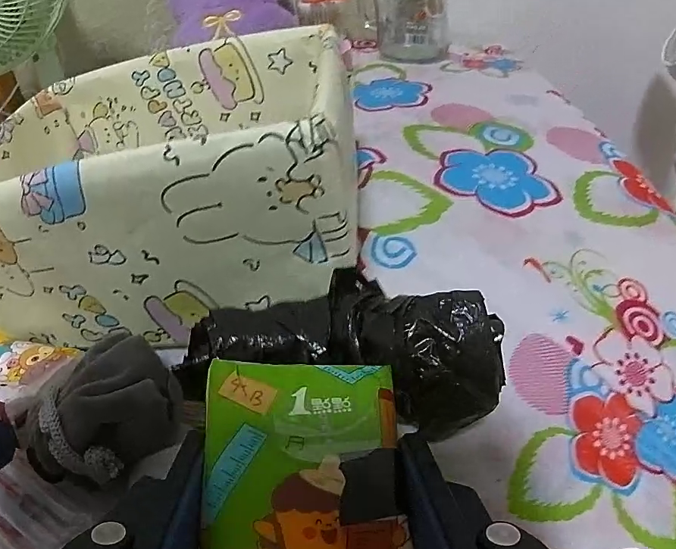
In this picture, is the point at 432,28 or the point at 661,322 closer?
the point at 661,322

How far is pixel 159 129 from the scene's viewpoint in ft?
0.900

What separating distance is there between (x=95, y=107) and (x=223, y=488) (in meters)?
0.268

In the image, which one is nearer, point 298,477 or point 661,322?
point 298,477

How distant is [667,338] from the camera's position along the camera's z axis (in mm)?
179

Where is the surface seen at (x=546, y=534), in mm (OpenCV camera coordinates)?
(71, 83, 125)

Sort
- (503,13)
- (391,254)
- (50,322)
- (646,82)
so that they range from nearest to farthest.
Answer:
1. (50,322)
2. (391,254)
3. (503,13)
4. (646,82)

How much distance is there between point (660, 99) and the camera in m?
0.621

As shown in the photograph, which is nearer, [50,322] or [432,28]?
[50,322]

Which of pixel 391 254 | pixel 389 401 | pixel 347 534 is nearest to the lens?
pixel 347 534

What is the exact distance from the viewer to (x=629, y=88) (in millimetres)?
617

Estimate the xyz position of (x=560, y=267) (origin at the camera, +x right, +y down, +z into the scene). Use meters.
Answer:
(0.113, -0.006, 0.219)

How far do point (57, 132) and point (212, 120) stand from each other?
0.106 metres

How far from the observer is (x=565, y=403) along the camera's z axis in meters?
0.162

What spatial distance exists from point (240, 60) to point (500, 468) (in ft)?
0.808

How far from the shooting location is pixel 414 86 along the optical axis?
42.3 centimetres

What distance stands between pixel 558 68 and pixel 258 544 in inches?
28.99

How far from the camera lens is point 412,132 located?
1.116ft

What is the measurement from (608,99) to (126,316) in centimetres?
76.4

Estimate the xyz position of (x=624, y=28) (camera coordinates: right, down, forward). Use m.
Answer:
(0.447, -0.394, 0.552)

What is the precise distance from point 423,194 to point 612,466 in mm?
184

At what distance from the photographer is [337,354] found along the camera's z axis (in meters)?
0.131

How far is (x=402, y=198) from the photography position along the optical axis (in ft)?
0.897
